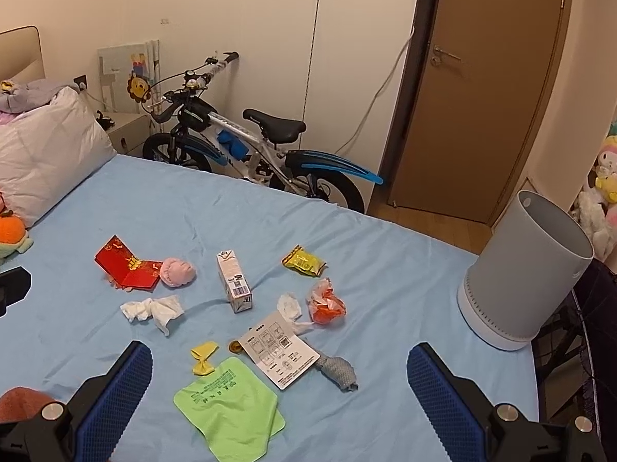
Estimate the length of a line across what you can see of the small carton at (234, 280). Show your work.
Real span ~ 12.8 cm
Endpoints: (225, 250), (244, 310)
Apparent span = sqrt((244 - 225)**2 + (310 - 250)**2) = 63 px
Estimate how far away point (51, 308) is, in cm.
54.8
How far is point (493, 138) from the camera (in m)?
1.45
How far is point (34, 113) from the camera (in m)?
0.68
